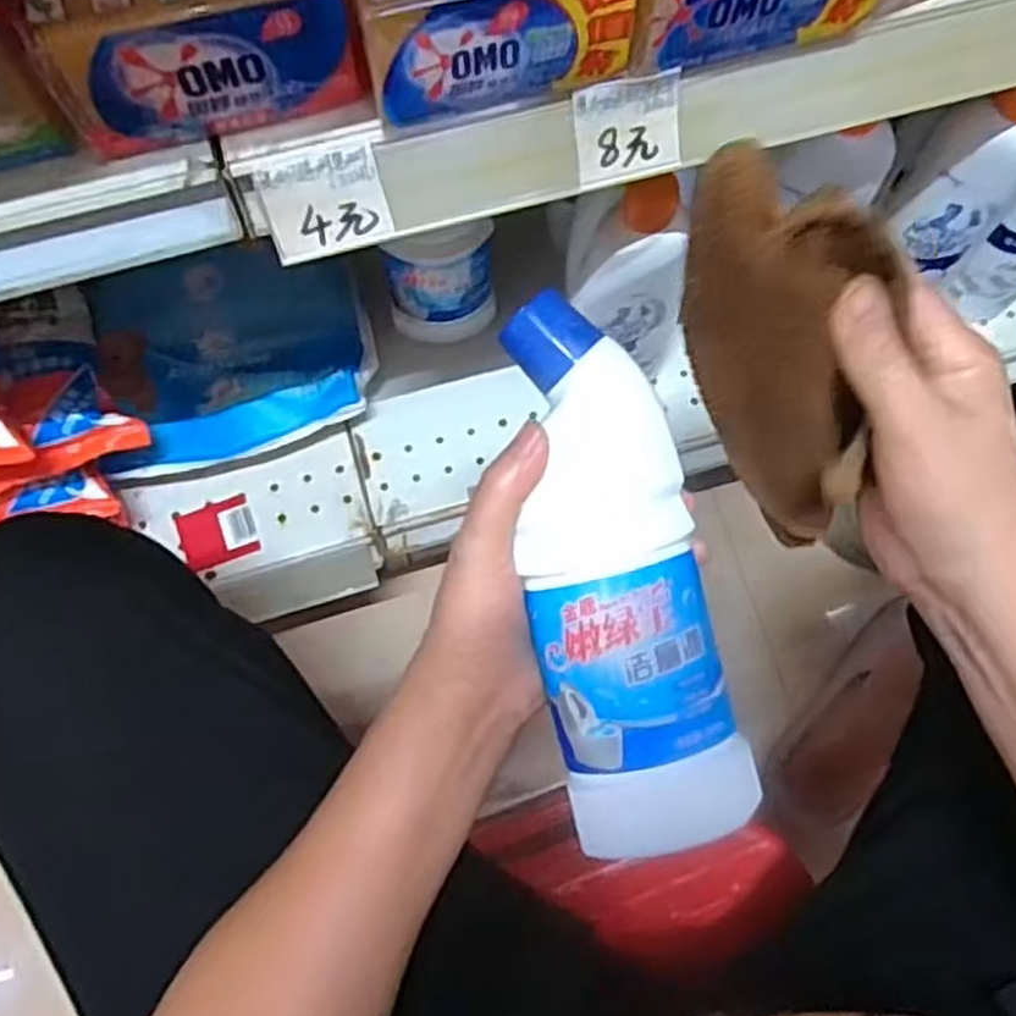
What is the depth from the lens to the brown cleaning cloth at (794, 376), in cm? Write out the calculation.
Opposite edges: (821, 200), (786, 545)
True span across the line of sight ≈ 12.9 cm
Span in pixels = √((821 - 786)² + (545 - 200)²) = 347 px
Focal length ≈ 890 px
Depth = focal length · true span / span in pixels = 890 · 12.9 / 347 = 33.1 cm
